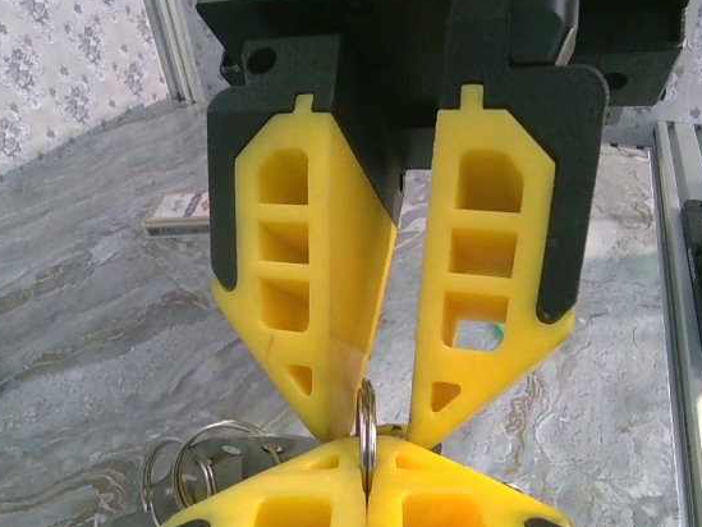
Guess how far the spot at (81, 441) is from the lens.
300 mm
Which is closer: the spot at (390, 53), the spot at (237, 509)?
The spot at (237, 509)
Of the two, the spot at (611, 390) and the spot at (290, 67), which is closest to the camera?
The spot at (290, 67)
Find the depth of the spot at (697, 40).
560 mm
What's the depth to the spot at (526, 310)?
82 mm
